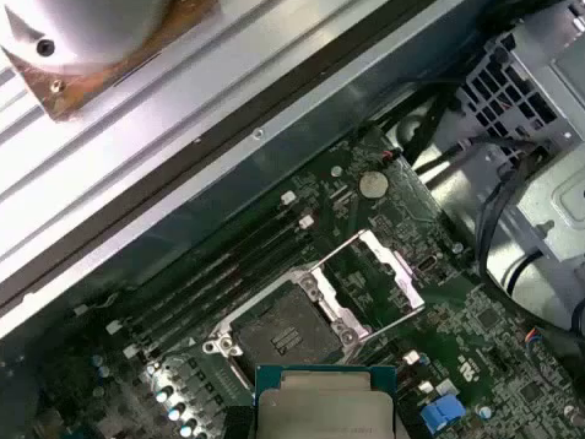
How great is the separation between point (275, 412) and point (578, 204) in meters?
0.210

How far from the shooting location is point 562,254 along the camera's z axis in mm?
259

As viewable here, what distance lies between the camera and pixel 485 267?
325 mm

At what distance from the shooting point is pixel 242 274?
343mm

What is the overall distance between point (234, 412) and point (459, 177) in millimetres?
262

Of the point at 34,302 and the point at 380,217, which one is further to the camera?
the point at 380,217

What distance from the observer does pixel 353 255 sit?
342 millimetres

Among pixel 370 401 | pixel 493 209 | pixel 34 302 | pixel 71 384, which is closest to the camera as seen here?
pixel 370 401

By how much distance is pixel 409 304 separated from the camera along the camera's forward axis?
338 mm

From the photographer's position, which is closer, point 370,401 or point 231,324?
point 370,401

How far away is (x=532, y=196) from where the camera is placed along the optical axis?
0.264 metres

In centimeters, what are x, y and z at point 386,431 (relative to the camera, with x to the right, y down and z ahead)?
(2.9, 6.5, 14.7)

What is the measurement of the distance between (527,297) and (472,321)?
5.0 centimetres

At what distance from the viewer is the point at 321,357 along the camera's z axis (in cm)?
33.3

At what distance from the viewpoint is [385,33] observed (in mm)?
202

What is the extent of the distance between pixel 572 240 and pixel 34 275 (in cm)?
26.7

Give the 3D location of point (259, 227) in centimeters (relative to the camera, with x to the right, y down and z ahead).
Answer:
(-2.3, 0.6, 34.6)

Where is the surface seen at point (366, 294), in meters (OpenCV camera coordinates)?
(0.051, 0.053, 0.339)

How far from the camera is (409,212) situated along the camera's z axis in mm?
346

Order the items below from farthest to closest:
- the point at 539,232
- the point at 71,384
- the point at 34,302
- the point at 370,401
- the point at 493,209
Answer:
the point at 71,384
the point at 493,209
the point at 539,232
the point at 34,302
the point at 370,401

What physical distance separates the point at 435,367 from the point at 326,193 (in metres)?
0.143

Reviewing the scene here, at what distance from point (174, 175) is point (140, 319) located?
0.170m

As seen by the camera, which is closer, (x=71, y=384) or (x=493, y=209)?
(x=493, y=209)
